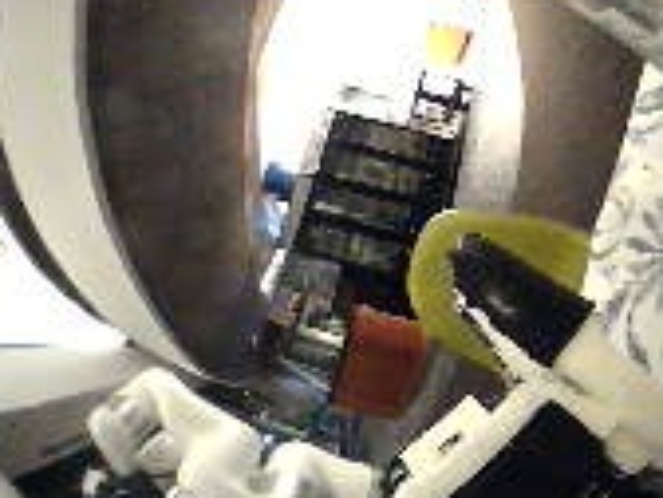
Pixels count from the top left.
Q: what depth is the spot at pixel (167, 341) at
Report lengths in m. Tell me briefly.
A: About 2.62 meters.
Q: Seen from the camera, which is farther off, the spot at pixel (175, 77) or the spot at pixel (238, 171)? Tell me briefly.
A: The spot at pixel (238, 171) is farther.
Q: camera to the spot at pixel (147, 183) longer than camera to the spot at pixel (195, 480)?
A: Yes.
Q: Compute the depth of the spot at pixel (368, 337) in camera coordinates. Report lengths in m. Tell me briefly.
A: Depth: 2.60 meters.
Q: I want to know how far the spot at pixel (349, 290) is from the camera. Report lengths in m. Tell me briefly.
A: 3.61 meters from the camera.
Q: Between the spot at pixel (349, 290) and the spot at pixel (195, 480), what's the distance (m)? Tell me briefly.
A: That's roughly 3.32 meters.
